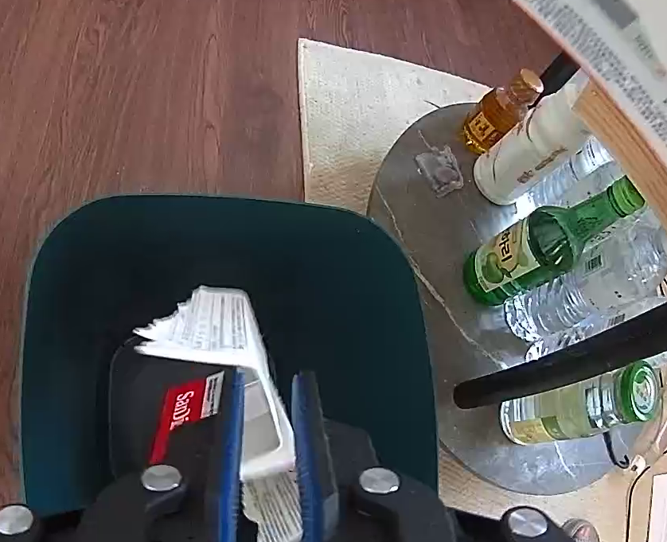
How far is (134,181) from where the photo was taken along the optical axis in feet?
1.791

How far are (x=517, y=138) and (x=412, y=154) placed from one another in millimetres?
119

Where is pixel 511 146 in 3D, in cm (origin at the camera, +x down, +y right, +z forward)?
(-12.9, 19.1, 48.3)

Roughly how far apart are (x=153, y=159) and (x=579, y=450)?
2.020 feet

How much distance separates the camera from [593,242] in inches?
15.32

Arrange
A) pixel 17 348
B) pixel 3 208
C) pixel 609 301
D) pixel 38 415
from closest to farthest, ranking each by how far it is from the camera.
pixel 38 415 < pixel 609 301 < pixel 17 348 < pixel 3 208

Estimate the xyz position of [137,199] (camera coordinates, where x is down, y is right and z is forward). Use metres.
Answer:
(-0.039, -0.106, 0.248)

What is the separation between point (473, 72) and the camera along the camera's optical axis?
836mm

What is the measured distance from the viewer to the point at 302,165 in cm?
63.3

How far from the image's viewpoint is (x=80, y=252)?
255 mm

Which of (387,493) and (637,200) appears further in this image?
(637,200)

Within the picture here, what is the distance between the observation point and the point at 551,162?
0.456 meters

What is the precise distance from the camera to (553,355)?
33.8 cm

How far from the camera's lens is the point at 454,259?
19.60 inches

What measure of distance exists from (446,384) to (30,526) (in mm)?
426

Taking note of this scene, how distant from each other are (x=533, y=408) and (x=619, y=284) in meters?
0.136

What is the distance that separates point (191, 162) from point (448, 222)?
0.317 m

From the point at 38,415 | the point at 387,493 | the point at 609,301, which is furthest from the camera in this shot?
the point at 609,301

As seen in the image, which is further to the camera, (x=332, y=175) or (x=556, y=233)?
(x=332, y=175)

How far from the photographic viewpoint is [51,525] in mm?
64

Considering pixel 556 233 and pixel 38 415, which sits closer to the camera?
pixel 38 415

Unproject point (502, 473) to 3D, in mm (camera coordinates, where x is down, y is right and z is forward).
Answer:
(201, 174, 440)

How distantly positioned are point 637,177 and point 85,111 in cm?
61.4
